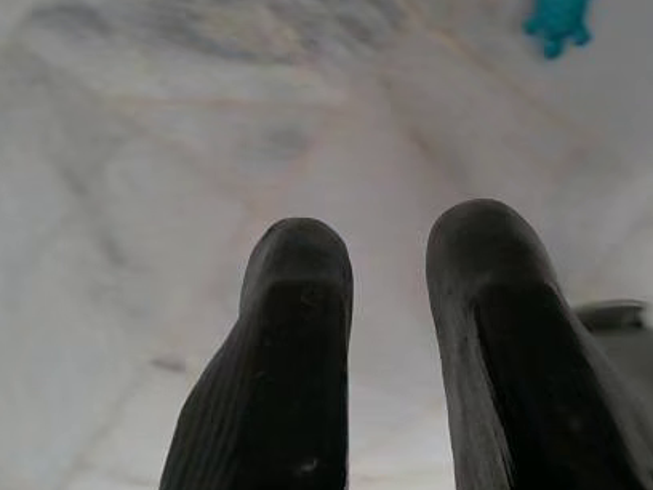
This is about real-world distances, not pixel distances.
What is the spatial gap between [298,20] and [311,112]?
0.308 feet

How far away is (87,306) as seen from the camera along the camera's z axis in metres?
0.674

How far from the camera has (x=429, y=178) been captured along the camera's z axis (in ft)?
2.067

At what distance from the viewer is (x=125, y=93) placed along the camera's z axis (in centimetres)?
65.5

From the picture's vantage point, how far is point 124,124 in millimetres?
657

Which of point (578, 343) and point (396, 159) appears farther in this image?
point (396, 159)

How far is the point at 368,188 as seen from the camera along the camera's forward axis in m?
0.636

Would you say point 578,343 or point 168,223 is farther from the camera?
point 168,223

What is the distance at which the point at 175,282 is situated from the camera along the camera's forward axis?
26.13 inches

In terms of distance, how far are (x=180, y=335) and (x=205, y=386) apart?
2.000 feet

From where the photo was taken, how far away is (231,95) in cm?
64.3

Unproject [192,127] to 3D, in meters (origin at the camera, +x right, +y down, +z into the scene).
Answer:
(-0.135, -0.120, 0.649)

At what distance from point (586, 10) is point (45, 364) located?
655 mm

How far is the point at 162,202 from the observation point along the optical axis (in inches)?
25.93

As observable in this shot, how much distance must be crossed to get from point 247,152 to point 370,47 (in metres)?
0.162

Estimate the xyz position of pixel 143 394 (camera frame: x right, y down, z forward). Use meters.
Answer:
(-0.189, 0.154, 0.674)

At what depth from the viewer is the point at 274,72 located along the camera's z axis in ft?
2.092

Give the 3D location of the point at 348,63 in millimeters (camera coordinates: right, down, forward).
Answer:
(22, -181, 631)

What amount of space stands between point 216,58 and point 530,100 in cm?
31.5

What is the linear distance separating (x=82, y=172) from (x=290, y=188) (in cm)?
21.7

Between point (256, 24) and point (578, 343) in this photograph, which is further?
point (256, 24)
